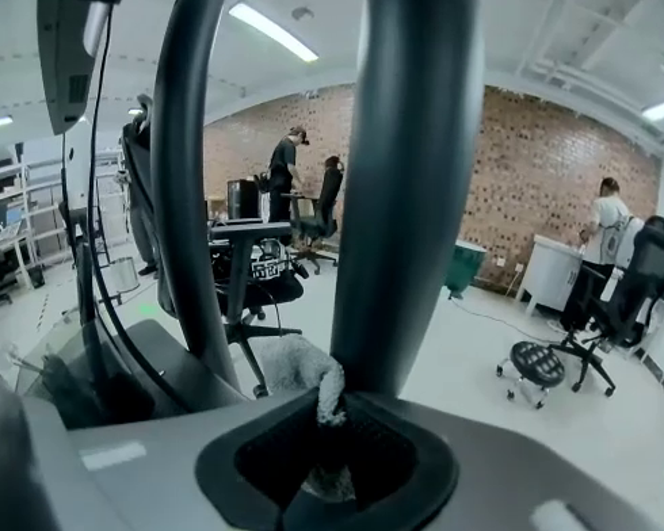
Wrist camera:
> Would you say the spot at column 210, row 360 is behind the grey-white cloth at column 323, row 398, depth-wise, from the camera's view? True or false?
True.
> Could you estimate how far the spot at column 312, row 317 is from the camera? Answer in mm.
Approx. 1509mm.
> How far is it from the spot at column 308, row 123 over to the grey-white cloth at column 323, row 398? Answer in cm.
Approx. 348.4cm.
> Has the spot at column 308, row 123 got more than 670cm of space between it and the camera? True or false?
False.
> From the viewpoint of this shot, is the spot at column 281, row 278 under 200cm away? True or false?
True.
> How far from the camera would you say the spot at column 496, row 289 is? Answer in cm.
Approx. 217.5cm.
